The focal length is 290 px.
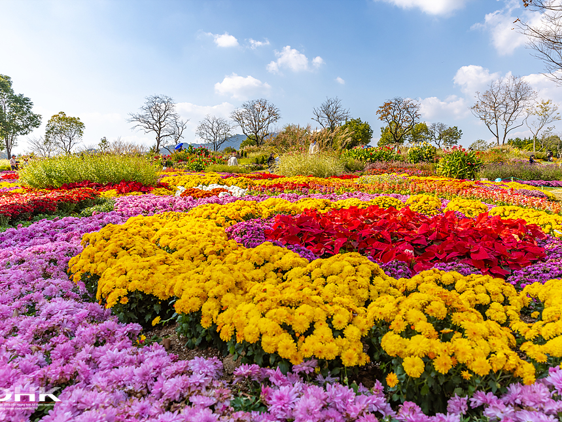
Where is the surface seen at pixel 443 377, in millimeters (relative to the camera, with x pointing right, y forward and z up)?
(726, 1281, -736)

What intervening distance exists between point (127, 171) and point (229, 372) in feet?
27.7

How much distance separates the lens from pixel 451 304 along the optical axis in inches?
63.7

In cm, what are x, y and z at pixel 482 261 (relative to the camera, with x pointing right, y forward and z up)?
(176, 250, -44)

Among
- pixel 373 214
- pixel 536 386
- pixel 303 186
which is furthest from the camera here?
pixel 303 186

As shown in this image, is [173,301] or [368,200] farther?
[368,200]

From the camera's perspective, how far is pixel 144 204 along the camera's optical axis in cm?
566

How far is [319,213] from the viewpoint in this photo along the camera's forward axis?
3.87 metres

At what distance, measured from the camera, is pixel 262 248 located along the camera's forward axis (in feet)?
7.69

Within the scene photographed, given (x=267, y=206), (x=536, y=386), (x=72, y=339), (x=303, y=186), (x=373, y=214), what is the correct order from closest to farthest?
1. (x=536, y=386)
2. (x=72, y=339)
3. (x=373, y=214)
4. (x=267, y=206)
5. (x=303, y=186)

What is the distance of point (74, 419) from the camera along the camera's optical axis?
4.13 feet

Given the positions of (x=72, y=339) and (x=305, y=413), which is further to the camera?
(x=72, y=339)

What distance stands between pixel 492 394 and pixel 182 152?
21.0m

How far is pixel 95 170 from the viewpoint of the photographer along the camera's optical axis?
8.52 m

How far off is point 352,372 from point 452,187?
7.14 meters

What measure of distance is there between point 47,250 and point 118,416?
8.82 ft

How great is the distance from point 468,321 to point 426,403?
46 centimetres

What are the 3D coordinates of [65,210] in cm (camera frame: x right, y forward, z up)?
(-402, 571, 2)

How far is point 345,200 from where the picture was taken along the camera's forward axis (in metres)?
5.43

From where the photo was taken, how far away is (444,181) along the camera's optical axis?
26.8 ft

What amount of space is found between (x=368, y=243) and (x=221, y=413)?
2.12 m

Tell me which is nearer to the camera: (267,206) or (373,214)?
(373,214)

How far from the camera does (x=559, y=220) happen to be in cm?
335
